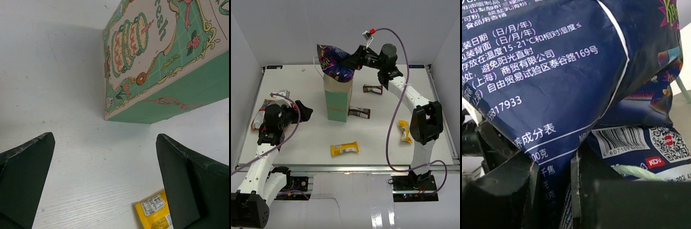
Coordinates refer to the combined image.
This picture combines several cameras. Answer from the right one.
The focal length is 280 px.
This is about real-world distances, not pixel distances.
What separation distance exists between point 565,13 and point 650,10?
41mm

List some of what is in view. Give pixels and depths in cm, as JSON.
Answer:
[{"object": "blue bag", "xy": [540, 54], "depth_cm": 10.2}]

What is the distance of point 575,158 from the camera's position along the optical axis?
0.096m

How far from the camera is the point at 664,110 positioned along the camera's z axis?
0.479ft

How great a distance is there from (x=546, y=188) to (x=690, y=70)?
58.4cm

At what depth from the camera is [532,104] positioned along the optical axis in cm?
9.5

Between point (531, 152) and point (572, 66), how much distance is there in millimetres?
35

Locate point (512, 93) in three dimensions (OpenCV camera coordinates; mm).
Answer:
(-22, -7, 96)

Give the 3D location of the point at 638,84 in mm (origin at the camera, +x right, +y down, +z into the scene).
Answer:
(28, -14, 125)

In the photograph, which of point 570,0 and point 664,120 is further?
point 664,120

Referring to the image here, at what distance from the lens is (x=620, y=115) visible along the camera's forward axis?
137 millimetres

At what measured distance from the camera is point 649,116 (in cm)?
14.2

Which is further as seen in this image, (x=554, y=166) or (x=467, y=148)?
(x=467, y=148)

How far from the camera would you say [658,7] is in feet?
0.413

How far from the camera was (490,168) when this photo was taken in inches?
14.85

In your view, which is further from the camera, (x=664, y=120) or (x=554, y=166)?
(x=664, y=120)

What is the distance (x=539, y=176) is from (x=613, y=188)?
5.8 centimetres

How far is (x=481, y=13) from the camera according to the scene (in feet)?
0.343
